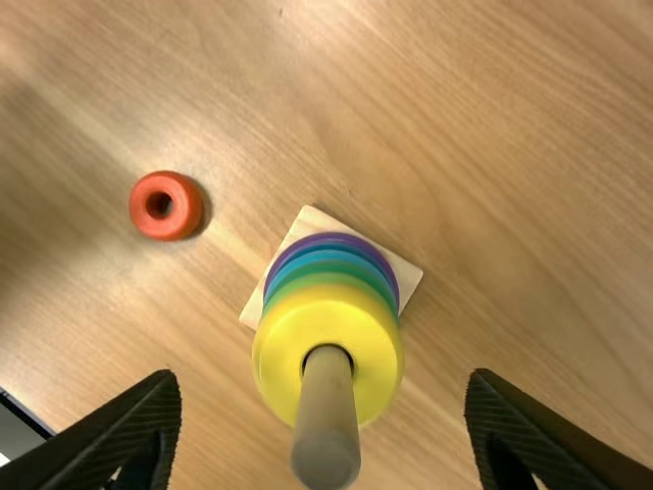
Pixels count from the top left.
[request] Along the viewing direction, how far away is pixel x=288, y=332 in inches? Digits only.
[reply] 5.3
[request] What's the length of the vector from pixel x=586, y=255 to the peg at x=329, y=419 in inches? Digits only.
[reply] 9.3
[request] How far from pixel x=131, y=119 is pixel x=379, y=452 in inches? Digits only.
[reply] 10.9
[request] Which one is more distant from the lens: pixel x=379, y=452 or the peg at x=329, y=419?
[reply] pixel x=379, y=452
